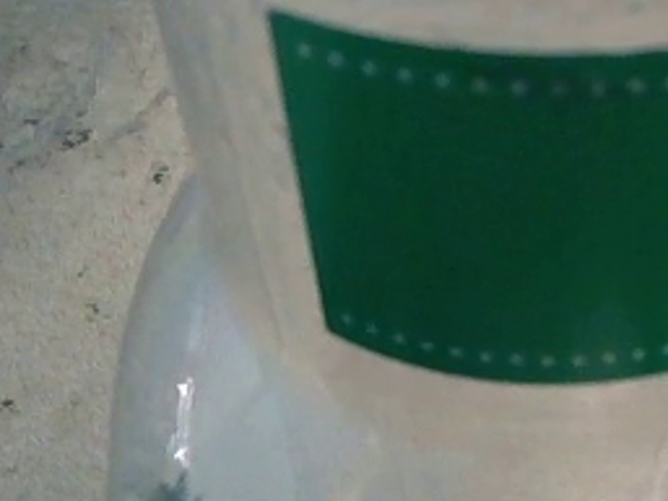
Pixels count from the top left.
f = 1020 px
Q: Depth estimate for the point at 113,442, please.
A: 186 millimeters
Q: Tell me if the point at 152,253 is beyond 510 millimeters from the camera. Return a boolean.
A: False
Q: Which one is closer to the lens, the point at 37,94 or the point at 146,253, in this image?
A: The point at 146,253
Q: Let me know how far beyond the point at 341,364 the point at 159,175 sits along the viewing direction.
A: 43 millimeters
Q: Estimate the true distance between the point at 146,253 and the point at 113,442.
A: 48 millimeters
